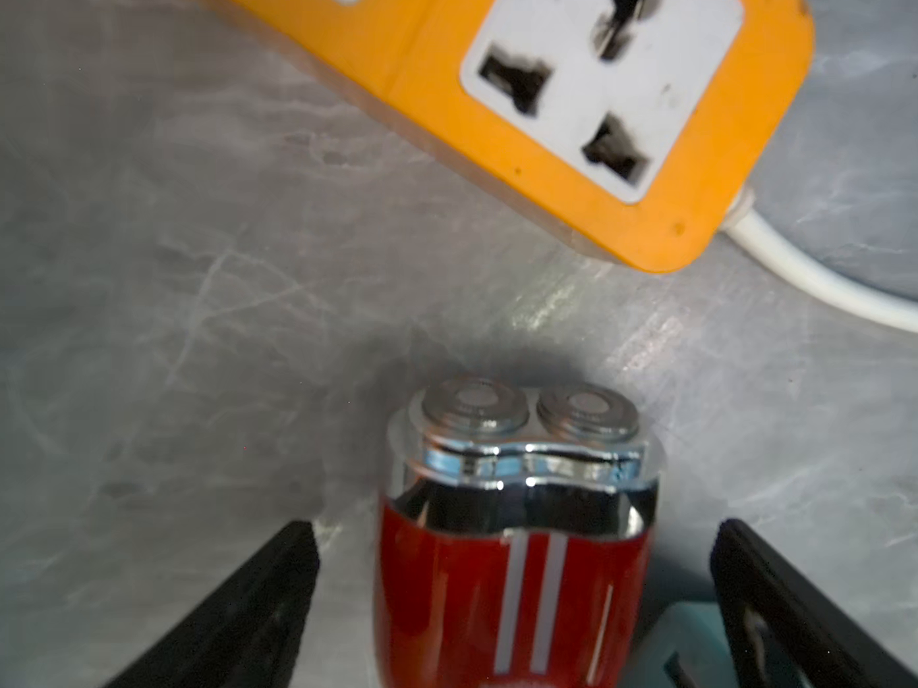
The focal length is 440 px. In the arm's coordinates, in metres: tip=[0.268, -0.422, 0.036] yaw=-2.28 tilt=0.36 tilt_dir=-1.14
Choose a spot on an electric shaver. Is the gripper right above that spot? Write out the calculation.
Electric shaver: pixel (515, 555)
Going straight down, the gripper lands at: (518, 544)
Error right in the picture ~ -0.003 m
Error up in the picture ~ 0.009 m (measured parallel to the ground, though from here the point appears below the landing spot)
Picture right, in the arm's axes = (cos(yaw), sin(yaw)) = (cos(-2.28), sin(-2.28)) = (-0.651, -0.759)
Picture up, in the arm's axes = (-sin(yaw), cos(yaw)) = (0.759, -0.651)
Move = error right * picture right + error up * picture up = -0.003 * (-0.651, -0.759) + 0.009 * (0.759, -0.651) = (0.009, -0.004) m
Target = tip + move = (0.268, -0.422) + (0.009, -0.004) = (0.277, -0.426) m
Length of the move = sqrt(0.009**2 + (-0.004)**2) = 0.010 m
Lined up (within 0.02 m)? 0.010 < 0.02, so yes
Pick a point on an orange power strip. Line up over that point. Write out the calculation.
Orange power strip: pixel (433, 43)
Going straight down, the gripper lands at: (518, 544)
Error right in the picture ~ -0.015 m
Error up in the picture ~ 0.088 m
Picture right, in the arm's axes = (cos(yaw), sin(yaw)) = (cos(-2.28), sin(-2.28)) = (-0.651, -0.759)
Picture up, in the arm's axes = (-sin(yaw), cos(yaw)) = (0.759, -0.651)
Move = error right * picture right + error up * picture up = -0.015 * (-0.651, -0.759) + 0.088 * (0.759, -0.651) = (0.077, -0.046) m
Target = tip + move = (0.268, -0.422) + (0.077, -0.046) = (0.345, -0.468) m
Length of the move = sqrt(0.077**2 + (-0.046)**2) = 0.090 m
Lined up to begin with (within 0.02 m)? 0.090 >= 0.02, so no
